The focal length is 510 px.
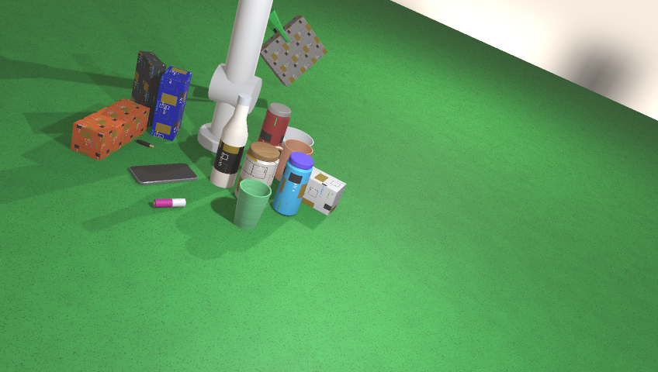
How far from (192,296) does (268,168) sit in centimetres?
36.5

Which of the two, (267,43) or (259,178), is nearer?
(259,178)

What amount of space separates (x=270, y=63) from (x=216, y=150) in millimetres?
506

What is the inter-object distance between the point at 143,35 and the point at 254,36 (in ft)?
3.123

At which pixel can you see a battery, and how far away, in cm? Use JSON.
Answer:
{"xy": [169, 202], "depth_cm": 109.2}

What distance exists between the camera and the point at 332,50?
2787 millimetres

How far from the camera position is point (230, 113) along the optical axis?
134.6 cm

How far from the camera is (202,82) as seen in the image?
5.823 feet

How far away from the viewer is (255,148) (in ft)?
3.818

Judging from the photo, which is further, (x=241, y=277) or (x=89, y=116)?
(x=89, y=116)

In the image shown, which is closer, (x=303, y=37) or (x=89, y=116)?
(x=89, y=116)

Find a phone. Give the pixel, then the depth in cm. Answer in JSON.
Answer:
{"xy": [162, 173], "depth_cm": 119.0}

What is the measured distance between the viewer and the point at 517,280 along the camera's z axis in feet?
4.362

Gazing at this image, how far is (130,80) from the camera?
1593mm

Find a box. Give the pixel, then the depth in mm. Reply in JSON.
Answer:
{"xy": [109, 129], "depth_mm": 1161}

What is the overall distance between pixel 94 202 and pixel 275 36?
36.98 inches

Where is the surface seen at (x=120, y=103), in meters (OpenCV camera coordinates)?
(-0.523, -0.207, 1.285)

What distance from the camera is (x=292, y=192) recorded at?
1190 mm

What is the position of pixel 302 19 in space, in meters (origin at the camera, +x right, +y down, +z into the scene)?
(-0.090, -0.562, 1.730)

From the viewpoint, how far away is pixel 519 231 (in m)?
1.596
